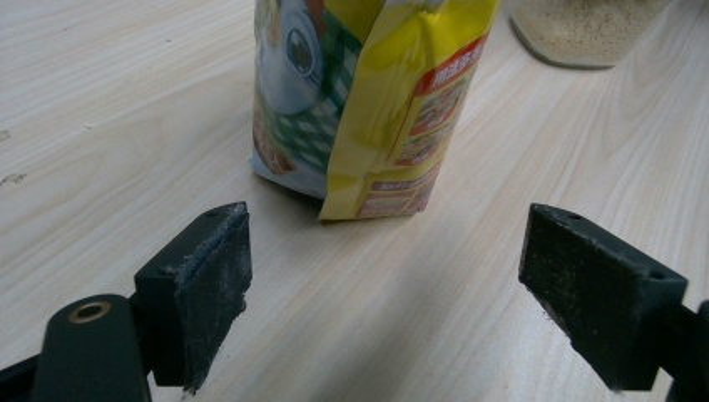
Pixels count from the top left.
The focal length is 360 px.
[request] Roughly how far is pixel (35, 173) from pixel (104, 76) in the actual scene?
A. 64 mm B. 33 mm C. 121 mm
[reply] A
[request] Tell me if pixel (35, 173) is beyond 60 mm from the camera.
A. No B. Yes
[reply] B
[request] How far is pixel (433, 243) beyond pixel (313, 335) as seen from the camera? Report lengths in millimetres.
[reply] 26 mm
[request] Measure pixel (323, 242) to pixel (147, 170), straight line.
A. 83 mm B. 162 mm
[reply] A
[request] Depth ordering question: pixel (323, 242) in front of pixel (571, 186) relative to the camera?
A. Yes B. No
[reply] A
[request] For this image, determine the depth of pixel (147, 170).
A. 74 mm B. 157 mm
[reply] B
